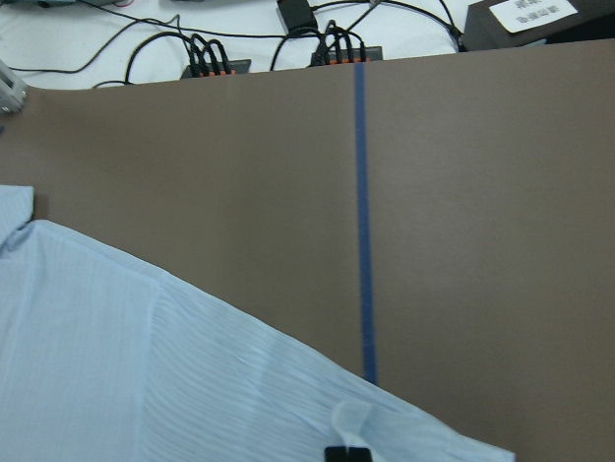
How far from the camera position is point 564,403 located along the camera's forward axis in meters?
0.313

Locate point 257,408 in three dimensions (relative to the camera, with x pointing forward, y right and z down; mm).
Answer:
(341, -38, 133)

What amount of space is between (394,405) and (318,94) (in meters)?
0.299

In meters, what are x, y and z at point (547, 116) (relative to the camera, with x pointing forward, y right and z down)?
(0.409, 0.217, -0.103)

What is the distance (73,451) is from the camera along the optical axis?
34.3cm

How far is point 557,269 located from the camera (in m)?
0.352

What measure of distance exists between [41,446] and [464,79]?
48.3 centimetres

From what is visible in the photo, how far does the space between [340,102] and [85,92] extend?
0.289 meters

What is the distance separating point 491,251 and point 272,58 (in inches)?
16.27

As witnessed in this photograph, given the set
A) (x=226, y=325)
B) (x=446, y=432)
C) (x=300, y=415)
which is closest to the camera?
(x=446, y=432)

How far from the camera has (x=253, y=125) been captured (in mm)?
455

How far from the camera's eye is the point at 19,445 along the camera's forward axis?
13.85 inches

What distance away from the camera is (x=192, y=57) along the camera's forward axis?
58.8cm

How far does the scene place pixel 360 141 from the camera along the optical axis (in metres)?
0.428

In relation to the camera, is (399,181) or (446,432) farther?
(399,181)

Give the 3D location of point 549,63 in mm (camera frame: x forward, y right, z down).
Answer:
(433, 232, -160)

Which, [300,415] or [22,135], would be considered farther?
[22,135]

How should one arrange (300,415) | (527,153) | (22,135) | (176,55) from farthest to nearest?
(176,55)
(22,135)
(527,153)
(300,415)

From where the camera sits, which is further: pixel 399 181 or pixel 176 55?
pixel 176 55

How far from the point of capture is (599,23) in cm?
50.0

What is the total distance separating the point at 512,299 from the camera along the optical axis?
0.347 meters

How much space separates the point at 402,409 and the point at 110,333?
243 mm

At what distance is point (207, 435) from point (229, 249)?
14.9 centimetres
